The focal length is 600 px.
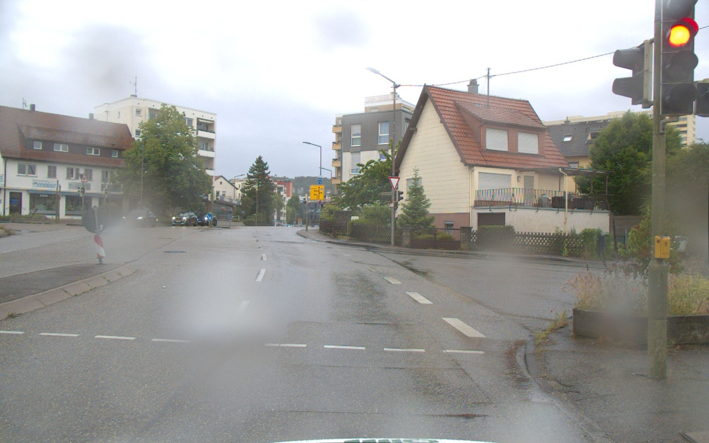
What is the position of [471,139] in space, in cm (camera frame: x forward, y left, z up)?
(3407, -635, 427)

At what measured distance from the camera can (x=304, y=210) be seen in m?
62.5

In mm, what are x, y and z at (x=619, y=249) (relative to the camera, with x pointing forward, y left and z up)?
(7937, -3449, -398)

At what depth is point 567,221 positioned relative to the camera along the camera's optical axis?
31.7 m

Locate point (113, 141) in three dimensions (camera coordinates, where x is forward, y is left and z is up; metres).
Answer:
(79.04, 32.76, 9.66)

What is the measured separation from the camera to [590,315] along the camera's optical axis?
7.23 metres

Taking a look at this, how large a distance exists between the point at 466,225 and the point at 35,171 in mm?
60869

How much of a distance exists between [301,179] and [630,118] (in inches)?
1289

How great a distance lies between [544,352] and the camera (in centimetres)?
672

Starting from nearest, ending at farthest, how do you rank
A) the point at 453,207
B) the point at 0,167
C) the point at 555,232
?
1. the point at 555,232
2. the point at 453,207
3. the point at 0,167

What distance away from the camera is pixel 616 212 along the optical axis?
136 feet

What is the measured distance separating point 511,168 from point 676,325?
2810cm

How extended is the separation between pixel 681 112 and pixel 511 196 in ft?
96.0

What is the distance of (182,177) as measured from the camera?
71484 millimetres

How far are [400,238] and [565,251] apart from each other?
9160 mm

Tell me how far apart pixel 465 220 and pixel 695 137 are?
40.4ft

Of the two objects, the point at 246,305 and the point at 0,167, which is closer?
the point at 246,305

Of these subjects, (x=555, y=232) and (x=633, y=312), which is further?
(x=555, y=232)

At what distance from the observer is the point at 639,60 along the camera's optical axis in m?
5.66

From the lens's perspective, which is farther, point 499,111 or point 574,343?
point 499,111

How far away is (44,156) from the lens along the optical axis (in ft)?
231

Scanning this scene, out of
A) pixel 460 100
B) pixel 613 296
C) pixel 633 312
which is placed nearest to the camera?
pixel 633 312

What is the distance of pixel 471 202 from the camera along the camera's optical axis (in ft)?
108
